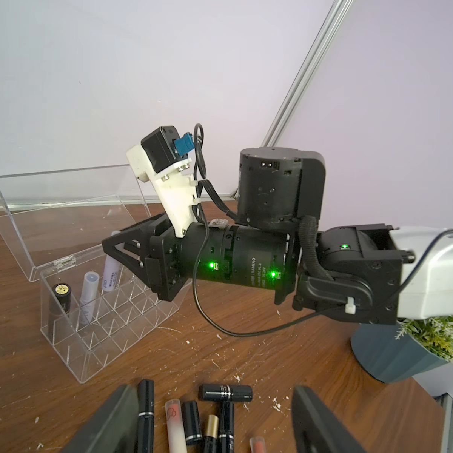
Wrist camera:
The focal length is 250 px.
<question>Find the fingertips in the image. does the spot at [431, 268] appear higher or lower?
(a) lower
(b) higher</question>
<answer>b</answer>
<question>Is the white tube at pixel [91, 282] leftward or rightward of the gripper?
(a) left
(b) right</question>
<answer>a</answer>
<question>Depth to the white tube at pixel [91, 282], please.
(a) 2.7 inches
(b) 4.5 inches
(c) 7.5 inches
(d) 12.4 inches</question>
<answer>d</answer>
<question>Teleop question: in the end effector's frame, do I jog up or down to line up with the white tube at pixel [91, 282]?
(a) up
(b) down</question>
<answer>b</answer>
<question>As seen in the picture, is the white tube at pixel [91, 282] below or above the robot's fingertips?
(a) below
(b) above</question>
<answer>b</answer>
